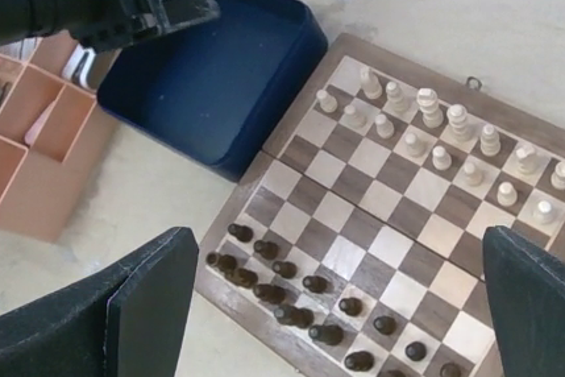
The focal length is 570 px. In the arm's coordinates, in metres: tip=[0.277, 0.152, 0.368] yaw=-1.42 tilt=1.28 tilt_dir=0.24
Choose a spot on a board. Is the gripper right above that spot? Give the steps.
Board: pixel (377, 219)
Spot straight below the gripper: (471, 344)
Error right in the picture ≈ -0.073 m
Error up in the picture ≈ 0.108 m
Picture right, in the arm's axes = (cos(yaw), sin(yaw)) = (cos(-1.42), sin(-1.42)) = (0.150, -0.989)
Picture up, in the arm's axes = (-sin(yaw), cos(yaw)) = (0.989, 0.150)
Move = error right × picture right + error up × picture up = -0.073 × (0.150, -0.989) + 0.108 × (0.989, 0.150) = (0.096, 0.088) m
New position = tip + move = (0.277, 0.152) + (0.096, 0.088) = (0.373, 0.240) m
Length of the move = √(0.096² + 0.088²) = 0.130 m
Lined up (within 0.02 m)? 0.130 ≥ 0.02, so no
